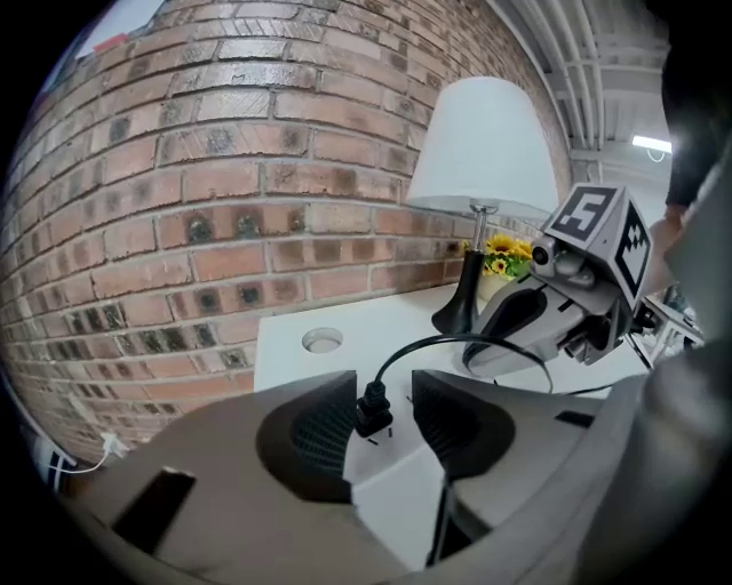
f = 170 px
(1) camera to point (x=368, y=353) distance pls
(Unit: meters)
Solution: 0.216m.
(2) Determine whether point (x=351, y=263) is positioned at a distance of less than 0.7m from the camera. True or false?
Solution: True.
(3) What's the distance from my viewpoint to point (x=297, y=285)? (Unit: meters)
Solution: 0.281m.
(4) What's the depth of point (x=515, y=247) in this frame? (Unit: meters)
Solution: 0.325m.
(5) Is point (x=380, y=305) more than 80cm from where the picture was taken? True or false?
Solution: False.
